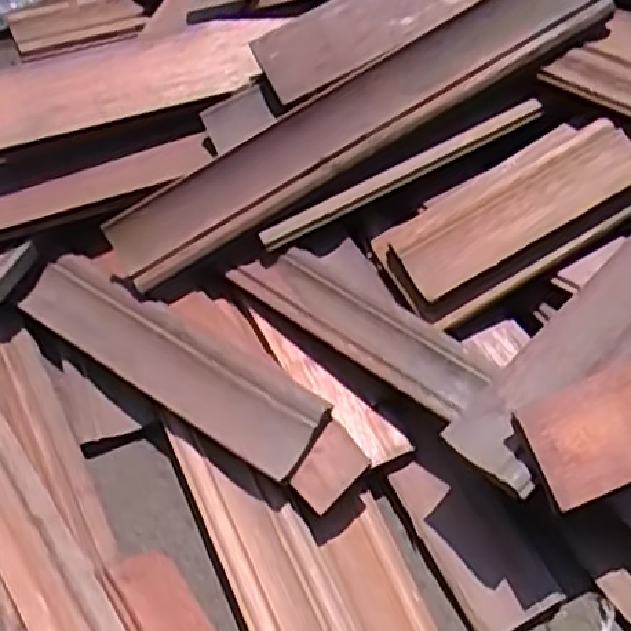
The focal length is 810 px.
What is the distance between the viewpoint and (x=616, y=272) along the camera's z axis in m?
0.565

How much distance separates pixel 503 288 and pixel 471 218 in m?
0.056

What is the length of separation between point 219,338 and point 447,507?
0.203m

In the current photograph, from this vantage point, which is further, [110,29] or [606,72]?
[110,29]

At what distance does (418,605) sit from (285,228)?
288mm

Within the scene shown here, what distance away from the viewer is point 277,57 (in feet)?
2.027

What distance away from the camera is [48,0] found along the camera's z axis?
82.7 cm

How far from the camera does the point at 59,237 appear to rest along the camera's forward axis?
2.129ft

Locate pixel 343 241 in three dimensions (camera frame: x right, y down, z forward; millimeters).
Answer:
(22, -58, 644)

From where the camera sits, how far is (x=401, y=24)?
0.619 m

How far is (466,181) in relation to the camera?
2.077ft

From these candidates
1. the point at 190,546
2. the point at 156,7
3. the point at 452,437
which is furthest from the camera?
the point at 156,7

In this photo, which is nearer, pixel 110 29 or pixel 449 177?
pixel 449 177

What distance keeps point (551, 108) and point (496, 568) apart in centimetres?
34.6

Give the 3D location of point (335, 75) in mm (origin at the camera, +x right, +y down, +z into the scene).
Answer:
(15, -181, 611)

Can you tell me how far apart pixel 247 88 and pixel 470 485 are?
0.345 meters

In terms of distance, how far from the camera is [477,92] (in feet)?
2.031

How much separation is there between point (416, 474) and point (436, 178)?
9.01 inches

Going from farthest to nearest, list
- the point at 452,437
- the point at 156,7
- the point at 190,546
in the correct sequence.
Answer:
the point at 156,7, the point at 190,546, the point at 452,437

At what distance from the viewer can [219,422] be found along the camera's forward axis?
0.563 metres

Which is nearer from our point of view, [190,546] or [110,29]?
[190,546]

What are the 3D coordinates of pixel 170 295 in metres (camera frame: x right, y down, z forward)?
(-0.112, -0.015, 0.628)

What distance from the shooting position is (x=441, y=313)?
582mm
